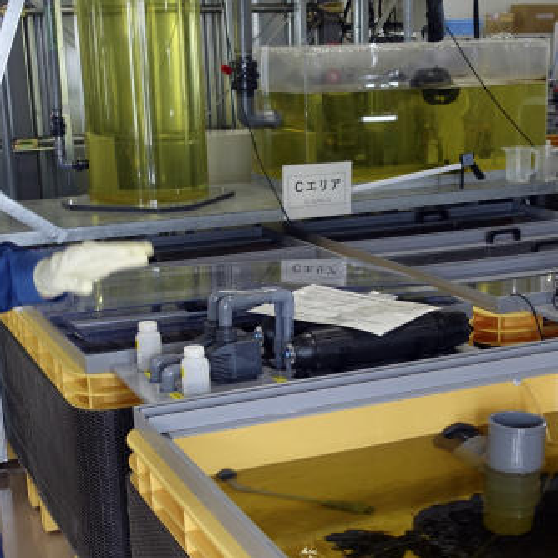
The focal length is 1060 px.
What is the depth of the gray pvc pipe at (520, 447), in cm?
186.3
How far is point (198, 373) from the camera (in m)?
1.917
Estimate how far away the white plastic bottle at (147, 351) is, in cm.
212.7
